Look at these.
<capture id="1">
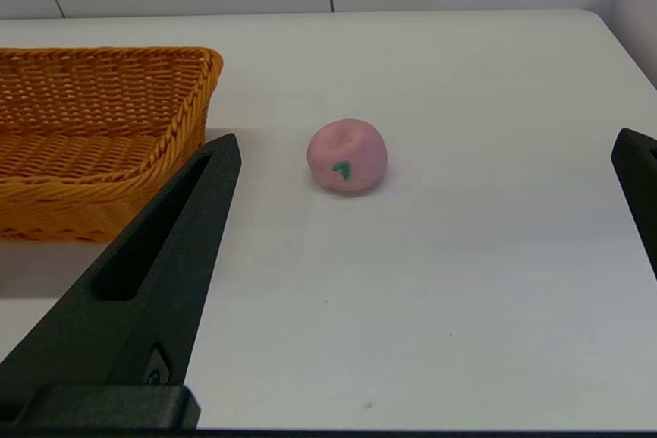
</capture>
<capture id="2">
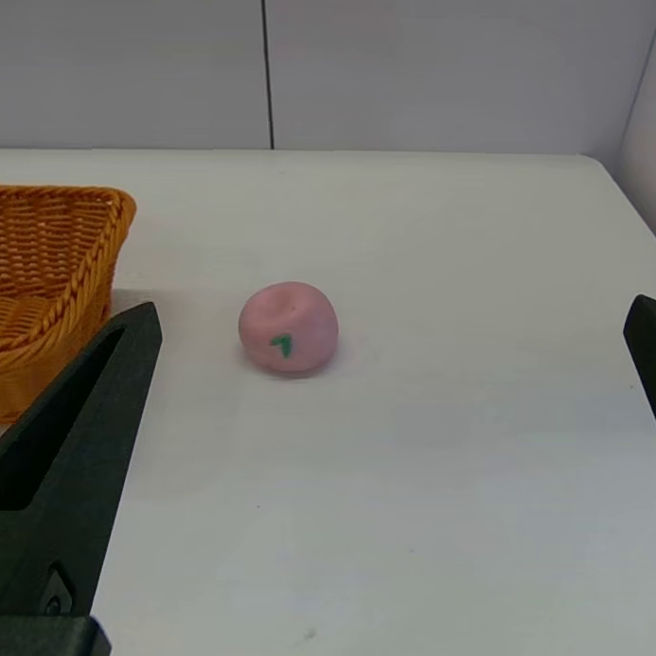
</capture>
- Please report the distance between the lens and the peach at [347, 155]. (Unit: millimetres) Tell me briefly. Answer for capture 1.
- Seen from the camera, the peach at [347, 155] lies at a depth of 350 mm.
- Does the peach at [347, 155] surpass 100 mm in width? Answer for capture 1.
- No.
